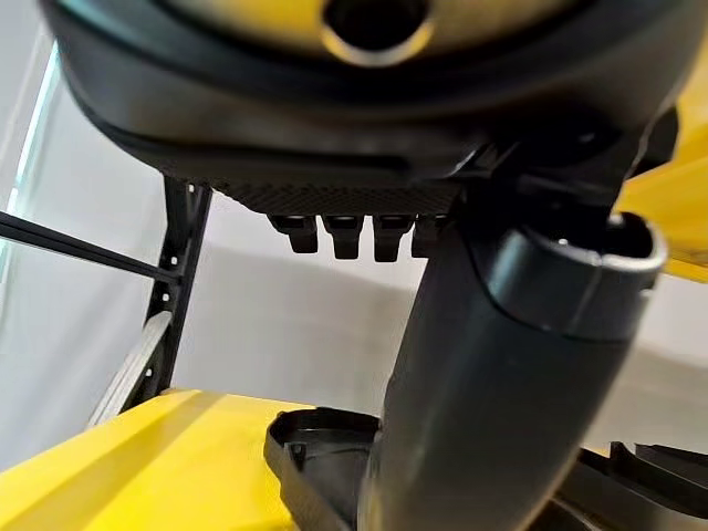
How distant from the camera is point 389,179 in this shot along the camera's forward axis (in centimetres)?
6.5

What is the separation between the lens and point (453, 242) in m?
0.066

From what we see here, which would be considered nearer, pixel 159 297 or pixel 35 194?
pixel 159 297

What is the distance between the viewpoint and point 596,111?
0.049 m

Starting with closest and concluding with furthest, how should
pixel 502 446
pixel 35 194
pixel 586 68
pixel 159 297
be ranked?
pixel 586 68 < pixel 502 446 < pixel 159 297 < pixel 35 194

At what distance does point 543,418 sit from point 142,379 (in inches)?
22.36

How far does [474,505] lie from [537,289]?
52mm

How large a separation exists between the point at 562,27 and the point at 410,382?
0.216 ft

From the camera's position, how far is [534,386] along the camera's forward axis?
6.3 cm

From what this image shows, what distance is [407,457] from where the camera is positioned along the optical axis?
0.077 metres

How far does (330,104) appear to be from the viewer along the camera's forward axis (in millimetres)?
48

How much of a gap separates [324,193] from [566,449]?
7.4 centimetres

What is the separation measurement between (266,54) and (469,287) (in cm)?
4.9

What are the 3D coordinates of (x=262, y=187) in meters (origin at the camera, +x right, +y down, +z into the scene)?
(-0.025, -0.022, 0.077)

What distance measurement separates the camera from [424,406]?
7.3 cm

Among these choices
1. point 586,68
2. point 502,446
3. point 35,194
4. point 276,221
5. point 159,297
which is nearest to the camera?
point 586,68

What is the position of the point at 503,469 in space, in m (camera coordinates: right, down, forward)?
(0.028, 0.039, 0.070)

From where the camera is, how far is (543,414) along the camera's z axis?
6.4cm

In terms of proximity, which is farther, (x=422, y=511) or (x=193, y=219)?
(x=193, y=219)

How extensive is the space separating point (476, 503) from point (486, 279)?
0.169 feet

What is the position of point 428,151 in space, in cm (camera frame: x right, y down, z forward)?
(1.0, -2.2, 5.6)

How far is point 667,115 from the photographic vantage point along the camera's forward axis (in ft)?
0.177
